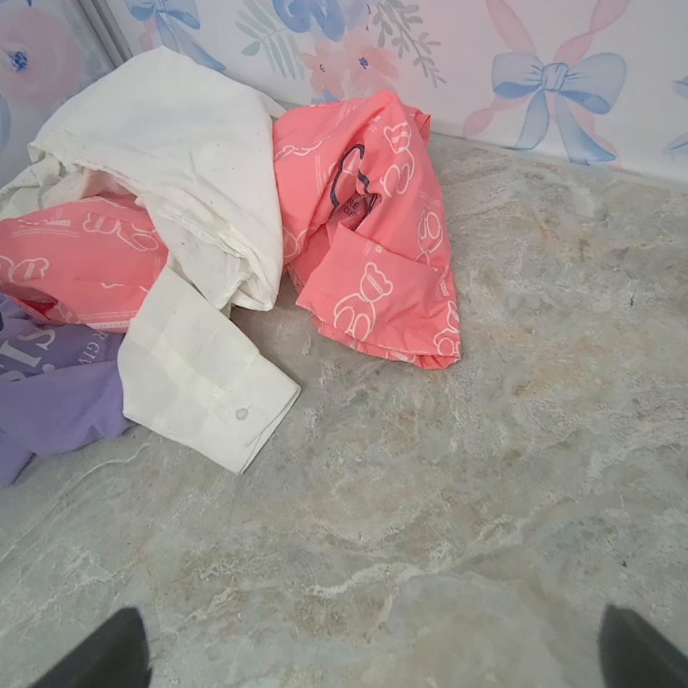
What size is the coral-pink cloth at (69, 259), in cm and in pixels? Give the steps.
True span ≈ 13.0 cm
Endpoints: (36, 317), (107, 196)
Span in pixels = √((107 - 36)² + (317 - 196)²) = 140 px
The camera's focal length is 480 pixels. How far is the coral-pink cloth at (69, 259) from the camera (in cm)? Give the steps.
Depth = focal length · true span / span in pixels = 480 · 13.0 / 140 = 44.6 cm
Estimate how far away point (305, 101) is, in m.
0.709
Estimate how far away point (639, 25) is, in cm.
46.2
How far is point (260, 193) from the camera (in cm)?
46.3
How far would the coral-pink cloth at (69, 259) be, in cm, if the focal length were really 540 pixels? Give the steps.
Depth = focal length · true span / span in pixels = 540 · 13.0 / 140 = 50.1 cm
